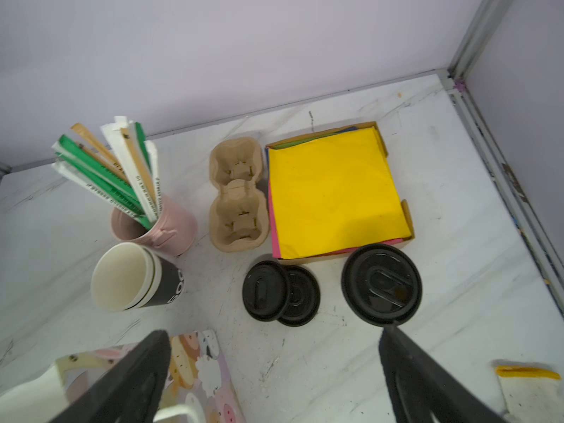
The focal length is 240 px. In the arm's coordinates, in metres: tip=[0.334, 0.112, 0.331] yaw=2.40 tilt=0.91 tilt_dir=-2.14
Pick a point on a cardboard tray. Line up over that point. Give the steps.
Cardboard tray: at (409, 219)
Spot straight below the gripper: (315, 329)
Error right in the picture ≈ 0.151 m
Error up in the picture ≈ 0.141 m
Picture right, in the arm's axes = (cos(yaw), sin(yaw)) = (cos(2.40), sin(2.40)) = (-0.737, 0.675)
Picture up, in the arm's axes = (-sin(yaw), cos(yaw)) = (-0.675, -0.737)
Move = error right × picture right + error up × picture up = 0.151 × (-0.737, 0.675) + 0.141 × (-0.675, -0.737) = (-0.206, -0.002) m
Target = tip + move = (0.334, 0.112) + (-0.206, -0.002) = (0.128, 0.110) m
Length of the move = √((-0.206)² + (-0.002)²) = 0.206 m
Lined up before moving (within 0.02 m)? 0.206 ≥ 0.02, so no
